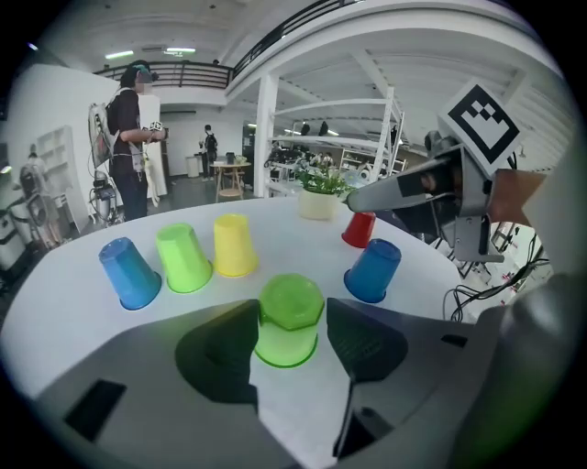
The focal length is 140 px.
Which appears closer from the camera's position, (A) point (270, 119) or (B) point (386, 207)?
(B) point (386, 207)

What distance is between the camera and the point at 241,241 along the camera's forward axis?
18.3 cm

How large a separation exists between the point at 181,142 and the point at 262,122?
12.363ft

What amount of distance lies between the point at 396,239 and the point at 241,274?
426 mm

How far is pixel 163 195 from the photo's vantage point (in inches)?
98.17

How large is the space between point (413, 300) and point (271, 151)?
2969 mm

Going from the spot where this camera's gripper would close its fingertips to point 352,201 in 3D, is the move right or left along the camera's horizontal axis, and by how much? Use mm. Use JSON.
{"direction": "right", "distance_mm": 58}

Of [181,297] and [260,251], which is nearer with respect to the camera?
[181,297]

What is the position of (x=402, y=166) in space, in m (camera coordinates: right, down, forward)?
(5.109, -2.965, 5.051)

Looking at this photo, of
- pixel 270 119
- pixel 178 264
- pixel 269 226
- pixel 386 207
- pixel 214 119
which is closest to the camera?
pixel 386 207

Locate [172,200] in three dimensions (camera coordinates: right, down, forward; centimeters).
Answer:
(-241.2, -62.5, 231.8)

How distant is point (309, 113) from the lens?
5.642 ft

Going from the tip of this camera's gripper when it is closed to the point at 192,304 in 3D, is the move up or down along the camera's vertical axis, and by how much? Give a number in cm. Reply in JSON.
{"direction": "down", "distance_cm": 4.0}

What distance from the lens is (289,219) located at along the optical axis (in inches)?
15.53

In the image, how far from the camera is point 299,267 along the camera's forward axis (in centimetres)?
23.0

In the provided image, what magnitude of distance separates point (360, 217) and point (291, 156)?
7.526 feet

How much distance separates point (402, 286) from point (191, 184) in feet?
14.966

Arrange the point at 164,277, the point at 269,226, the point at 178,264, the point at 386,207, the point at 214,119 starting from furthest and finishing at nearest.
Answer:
the point at 214,119
the point at 269,226
the point at 164,277
the point at 178,264
the point at 386,207

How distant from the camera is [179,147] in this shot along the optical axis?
3.649m

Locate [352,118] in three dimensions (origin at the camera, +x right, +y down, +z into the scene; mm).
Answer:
(892, -1621, 1590)

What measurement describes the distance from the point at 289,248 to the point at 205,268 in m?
0.153

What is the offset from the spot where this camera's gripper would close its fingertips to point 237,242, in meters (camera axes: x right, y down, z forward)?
(-0.080, -0.038, 0.069)

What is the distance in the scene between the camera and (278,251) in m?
0.261

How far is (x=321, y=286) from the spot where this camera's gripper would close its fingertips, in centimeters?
10.1

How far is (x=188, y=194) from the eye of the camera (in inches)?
104.23

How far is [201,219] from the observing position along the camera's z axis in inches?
13.25

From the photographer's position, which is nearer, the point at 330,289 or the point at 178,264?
the point at 178,264
